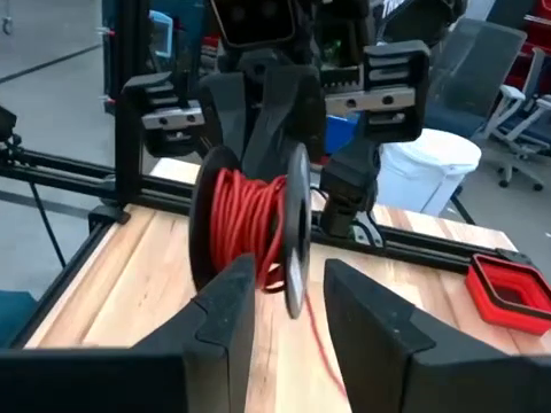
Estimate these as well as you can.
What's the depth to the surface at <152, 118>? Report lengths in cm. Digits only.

23.7

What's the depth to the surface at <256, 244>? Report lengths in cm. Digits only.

13.1

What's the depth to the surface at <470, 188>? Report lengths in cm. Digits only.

302.7

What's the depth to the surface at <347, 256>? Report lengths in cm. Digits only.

63.3

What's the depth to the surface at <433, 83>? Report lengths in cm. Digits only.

284.6

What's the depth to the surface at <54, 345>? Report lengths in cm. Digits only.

38.4

